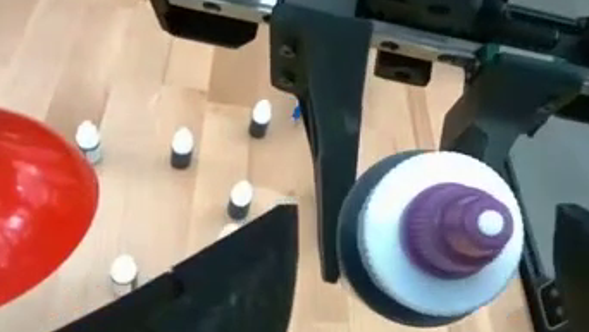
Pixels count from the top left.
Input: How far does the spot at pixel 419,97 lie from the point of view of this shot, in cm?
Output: 67.9
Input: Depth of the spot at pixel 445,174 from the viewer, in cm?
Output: 10.7
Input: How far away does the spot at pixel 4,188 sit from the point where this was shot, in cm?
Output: 28.8
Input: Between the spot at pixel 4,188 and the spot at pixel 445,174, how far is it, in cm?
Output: 24.6
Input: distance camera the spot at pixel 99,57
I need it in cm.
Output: 60.4
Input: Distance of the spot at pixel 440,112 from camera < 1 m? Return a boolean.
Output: true
